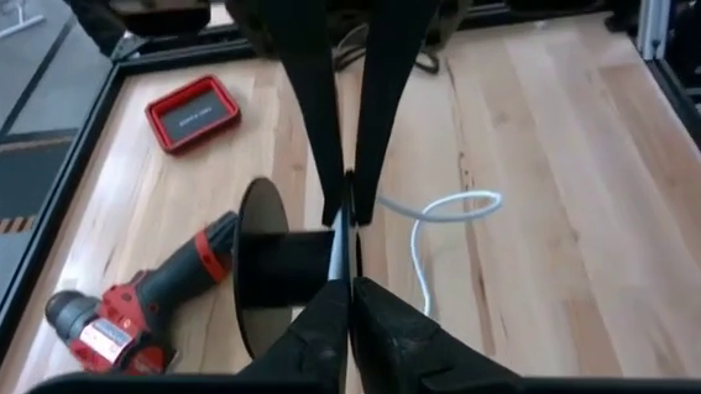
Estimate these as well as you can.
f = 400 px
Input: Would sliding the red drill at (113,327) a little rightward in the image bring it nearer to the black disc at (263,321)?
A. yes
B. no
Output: A.
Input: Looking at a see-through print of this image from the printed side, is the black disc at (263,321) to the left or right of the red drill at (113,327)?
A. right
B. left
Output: A.
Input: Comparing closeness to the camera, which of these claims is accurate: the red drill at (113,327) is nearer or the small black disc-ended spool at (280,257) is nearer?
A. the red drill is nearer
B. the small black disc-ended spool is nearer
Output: B.
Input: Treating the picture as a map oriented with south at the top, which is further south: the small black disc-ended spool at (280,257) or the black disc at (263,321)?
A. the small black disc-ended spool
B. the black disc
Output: A.
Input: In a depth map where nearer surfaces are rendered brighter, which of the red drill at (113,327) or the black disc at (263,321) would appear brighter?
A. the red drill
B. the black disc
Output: B.
